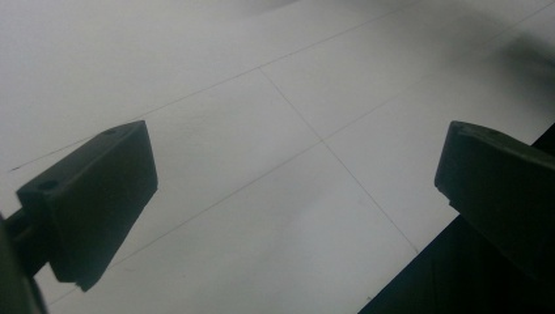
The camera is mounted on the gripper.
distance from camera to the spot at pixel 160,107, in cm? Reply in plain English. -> The spot at pixel 160,107 sits 22.7 centimeters from the camera.
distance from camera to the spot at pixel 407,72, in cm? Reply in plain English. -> The spot at pixel 407,72 sits 28.7 centimeters from the camera.
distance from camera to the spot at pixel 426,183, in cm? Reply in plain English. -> The spot at pixel 426,183 sits 22.8 centimeters from the camera.
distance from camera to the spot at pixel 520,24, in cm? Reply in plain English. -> The spot at pixel 520,24 sits 36.0 centimeters from the camera.
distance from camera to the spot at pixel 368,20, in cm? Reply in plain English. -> The spot at pixel 368,20 sits 32.0 centimeters from the camera.
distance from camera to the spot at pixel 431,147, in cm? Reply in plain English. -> The spot at pixel 431,147 sits 24.6 centimeters from the camera.
